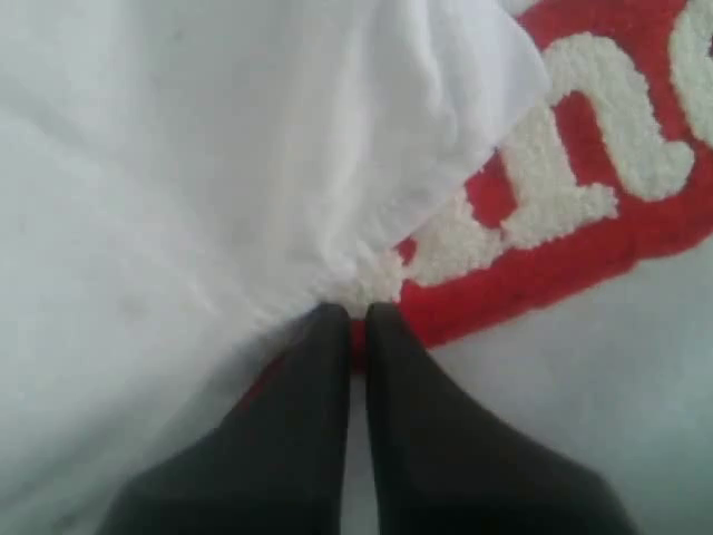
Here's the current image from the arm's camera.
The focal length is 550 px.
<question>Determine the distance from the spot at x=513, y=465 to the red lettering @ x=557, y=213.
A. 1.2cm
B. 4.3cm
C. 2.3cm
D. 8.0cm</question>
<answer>D</answer>
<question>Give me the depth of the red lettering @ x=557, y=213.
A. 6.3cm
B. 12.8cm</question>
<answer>B</answer>
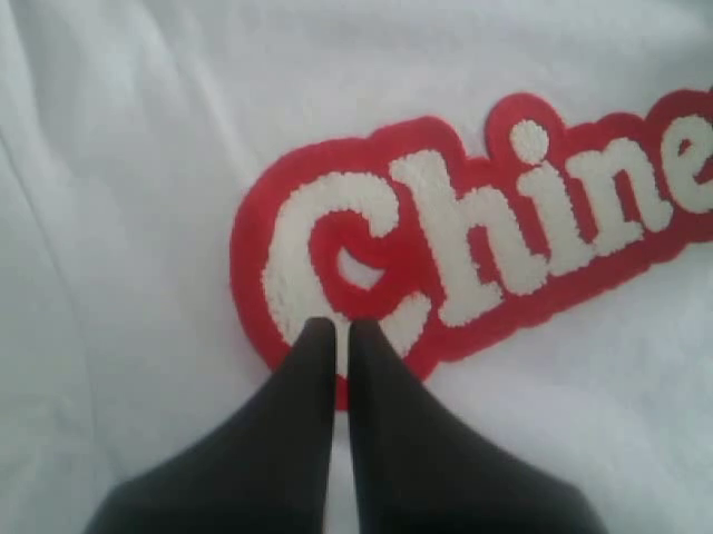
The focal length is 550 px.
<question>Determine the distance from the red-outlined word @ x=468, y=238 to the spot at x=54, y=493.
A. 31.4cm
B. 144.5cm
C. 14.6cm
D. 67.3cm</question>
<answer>C</answer>
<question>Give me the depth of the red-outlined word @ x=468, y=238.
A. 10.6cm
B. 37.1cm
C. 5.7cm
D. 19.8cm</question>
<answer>D</answer>
